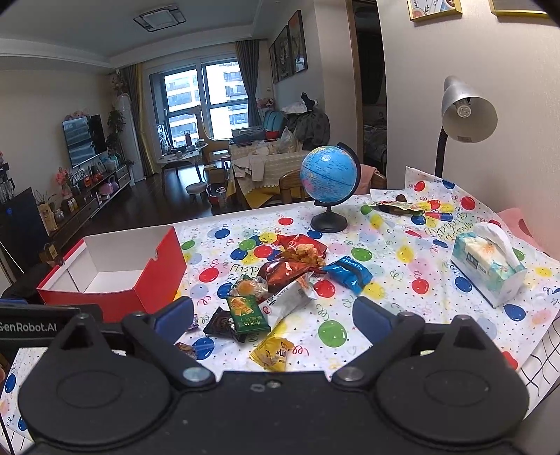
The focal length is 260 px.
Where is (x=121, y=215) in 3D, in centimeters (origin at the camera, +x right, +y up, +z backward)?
(-198.8, 29.7, -298.1)

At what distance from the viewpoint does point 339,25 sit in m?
1.641

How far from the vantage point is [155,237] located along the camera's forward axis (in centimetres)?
53.8

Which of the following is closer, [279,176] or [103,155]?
[279,176]

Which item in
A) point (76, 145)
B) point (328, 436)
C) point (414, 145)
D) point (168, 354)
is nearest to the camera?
point (328, 436)

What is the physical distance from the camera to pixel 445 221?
0.595 metres

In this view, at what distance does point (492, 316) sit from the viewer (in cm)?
33.0

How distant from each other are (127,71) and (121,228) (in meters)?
3.242

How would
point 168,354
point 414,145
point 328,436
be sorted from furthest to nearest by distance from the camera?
point 414,145 → point 168,354 → point 328,436

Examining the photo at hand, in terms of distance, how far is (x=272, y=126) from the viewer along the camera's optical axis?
133.38 inches

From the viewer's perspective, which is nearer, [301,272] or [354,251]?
[301,272]

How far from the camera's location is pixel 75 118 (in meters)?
2.648

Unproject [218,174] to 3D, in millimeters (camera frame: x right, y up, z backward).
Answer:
(-712, 821, -3213)

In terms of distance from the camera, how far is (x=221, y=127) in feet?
15.337

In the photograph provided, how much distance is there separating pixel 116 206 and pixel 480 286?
13.300ft

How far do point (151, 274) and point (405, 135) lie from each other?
1.190 m

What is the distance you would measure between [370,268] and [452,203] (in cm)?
37.3

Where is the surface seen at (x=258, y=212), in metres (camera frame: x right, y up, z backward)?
(-0.051, 0.078, -0.791)

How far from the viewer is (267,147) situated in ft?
7.740

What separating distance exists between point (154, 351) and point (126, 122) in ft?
16.491

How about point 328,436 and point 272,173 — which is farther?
point 272,173

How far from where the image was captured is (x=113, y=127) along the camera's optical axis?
359.7 centimetres

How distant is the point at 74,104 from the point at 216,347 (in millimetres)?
4169
